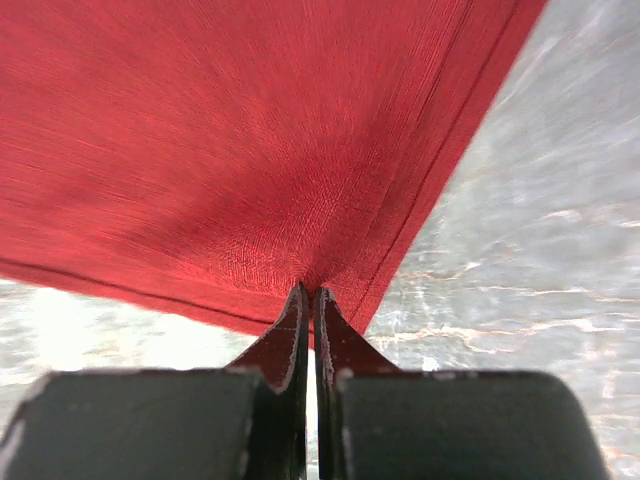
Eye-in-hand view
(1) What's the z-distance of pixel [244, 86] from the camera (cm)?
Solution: 14.1 cm.
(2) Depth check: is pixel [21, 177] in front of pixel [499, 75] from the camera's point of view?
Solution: Nope.
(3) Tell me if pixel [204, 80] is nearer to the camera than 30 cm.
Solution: Yep.
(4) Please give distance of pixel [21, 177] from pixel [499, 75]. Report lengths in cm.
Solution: 19.1 cm.
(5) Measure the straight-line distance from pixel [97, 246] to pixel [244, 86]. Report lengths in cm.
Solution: 9.9 cm.
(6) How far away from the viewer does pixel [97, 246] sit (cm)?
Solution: 17.5 cm.
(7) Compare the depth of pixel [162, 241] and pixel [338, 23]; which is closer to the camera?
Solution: Pixel [338, 23].
